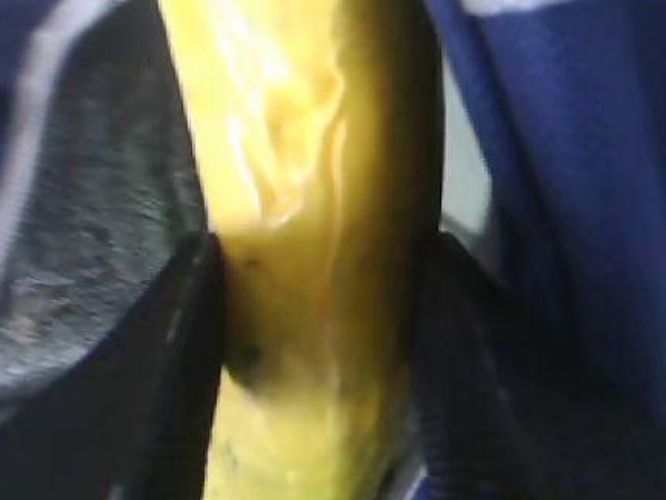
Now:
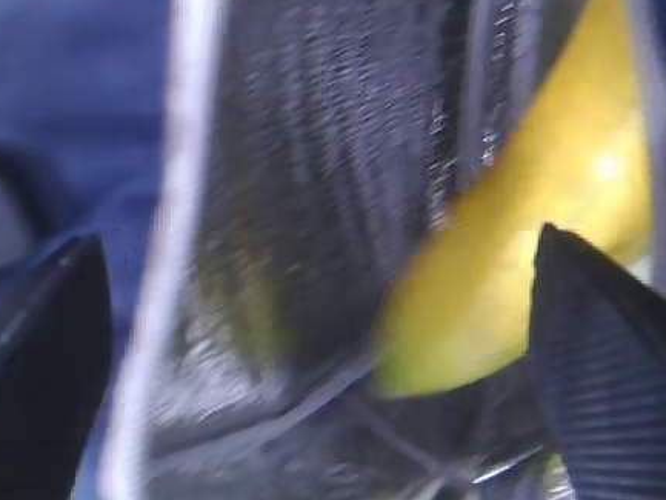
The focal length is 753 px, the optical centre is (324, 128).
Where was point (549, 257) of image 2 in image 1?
on the gripper
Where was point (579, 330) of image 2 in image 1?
on the gripper
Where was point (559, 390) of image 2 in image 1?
on the gripper
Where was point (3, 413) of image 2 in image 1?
on the gripper
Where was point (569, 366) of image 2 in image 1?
on the gripper
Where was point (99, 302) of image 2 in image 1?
on the gripper
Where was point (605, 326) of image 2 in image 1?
on the gripper
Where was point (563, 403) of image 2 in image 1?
on the gripper
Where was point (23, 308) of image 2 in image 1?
on the gripper
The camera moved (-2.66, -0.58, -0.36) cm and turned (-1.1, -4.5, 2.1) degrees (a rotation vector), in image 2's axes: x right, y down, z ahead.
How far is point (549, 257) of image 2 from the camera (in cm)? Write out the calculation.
Match in image 1: it moves with the camera, so can't triangulate
Depth by eye: about 11.1 cm
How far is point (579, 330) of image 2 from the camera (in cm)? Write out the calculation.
Match in image 1: it moves with the camera, so can't triangulate
Depth by eye: about 10.0 cm
